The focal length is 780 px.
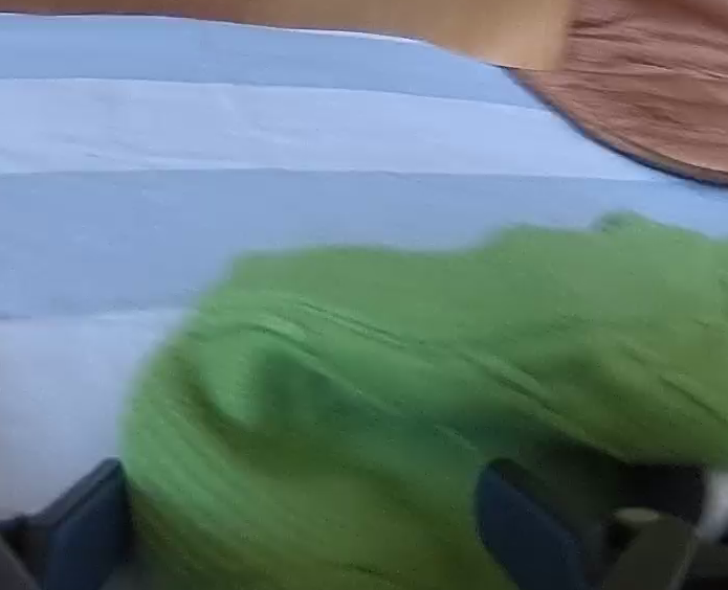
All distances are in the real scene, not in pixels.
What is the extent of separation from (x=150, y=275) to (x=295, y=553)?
98mm

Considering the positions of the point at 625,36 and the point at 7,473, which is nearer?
the point at 7,473

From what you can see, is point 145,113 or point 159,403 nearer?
point 159,403

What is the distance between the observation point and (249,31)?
1.105 ft

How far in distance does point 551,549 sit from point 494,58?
36.8 centimetres

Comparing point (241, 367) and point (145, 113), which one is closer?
point (241, 367)

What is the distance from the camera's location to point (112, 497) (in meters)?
0.127

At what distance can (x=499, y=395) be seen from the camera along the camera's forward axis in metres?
0.135

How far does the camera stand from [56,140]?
0.229 meters

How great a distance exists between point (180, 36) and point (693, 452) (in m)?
0.264

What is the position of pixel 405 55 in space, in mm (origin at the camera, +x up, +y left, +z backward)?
(118, -21, -375)

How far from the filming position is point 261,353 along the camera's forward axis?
0.137m

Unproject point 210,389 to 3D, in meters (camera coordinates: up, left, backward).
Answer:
(-0.017, 0.028, -0.141)

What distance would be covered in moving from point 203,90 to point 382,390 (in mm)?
185

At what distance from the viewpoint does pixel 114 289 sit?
0.624 ft

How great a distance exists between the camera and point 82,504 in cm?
11.6

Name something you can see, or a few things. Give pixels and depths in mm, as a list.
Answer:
- green garment (510, 372): 135 mm

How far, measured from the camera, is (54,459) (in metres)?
0.149
